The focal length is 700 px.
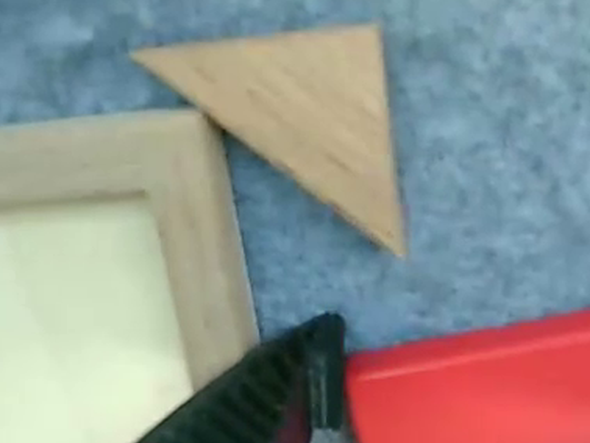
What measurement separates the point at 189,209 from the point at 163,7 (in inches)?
1.16

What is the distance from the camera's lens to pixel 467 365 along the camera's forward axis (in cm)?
10.6

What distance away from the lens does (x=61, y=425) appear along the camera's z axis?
0.130 meters

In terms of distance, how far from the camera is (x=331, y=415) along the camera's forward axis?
4.33 inches

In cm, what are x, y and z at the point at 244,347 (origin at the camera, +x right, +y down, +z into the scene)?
(-0.8, 1.9, 11.0)

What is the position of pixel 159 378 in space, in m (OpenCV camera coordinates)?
(-0.022, 0.026, 0.123)

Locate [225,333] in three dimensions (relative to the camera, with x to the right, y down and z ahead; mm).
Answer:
(-10, 17, 109)

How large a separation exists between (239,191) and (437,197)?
0.031 metres

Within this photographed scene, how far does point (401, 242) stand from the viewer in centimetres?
10.2

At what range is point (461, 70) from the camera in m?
0.099

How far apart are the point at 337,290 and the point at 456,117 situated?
34 millimetres

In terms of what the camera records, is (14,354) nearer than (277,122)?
No

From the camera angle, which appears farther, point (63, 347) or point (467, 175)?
point (63, 347)

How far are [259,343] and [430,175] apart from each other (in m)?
0.038

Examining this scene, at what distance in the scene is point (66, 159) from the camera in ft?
0.342

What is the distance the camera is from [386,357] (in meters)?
0.111

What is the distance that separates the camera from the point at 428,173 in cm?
10.5

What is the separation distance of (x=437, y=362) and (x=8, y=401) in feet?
0.246

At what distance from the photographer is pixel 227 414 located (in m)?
0.097

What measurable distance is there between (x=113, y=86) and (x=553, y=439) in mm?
87

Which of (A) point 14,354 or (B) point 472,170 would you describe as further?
(A) point 14,354
